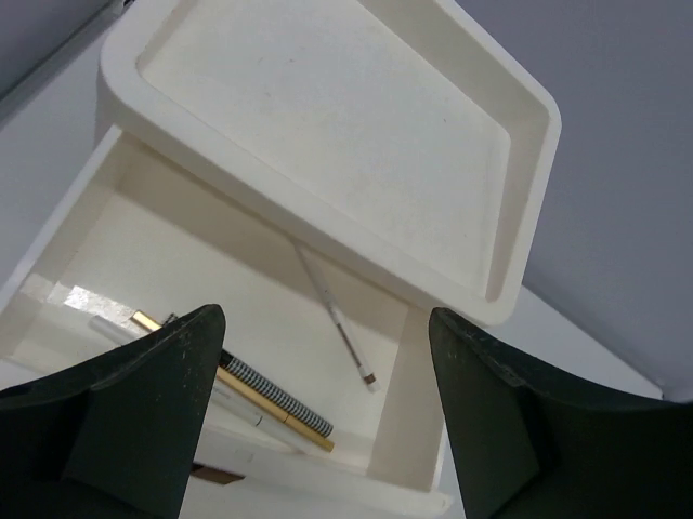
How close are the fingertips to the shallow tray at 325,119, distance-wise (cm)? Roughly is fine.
Approximately 15 centimeters.
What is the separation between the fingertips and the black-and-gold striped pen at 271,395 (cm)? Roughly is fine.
Approximately 14 centimeters.
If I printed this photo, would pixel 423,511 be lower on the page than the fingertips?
Yes.
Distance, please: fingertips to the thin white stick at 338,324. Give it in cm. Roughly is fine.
Approximately 16 centimeters.
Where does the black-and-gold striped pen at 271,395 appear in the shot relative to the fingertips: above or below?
Below.
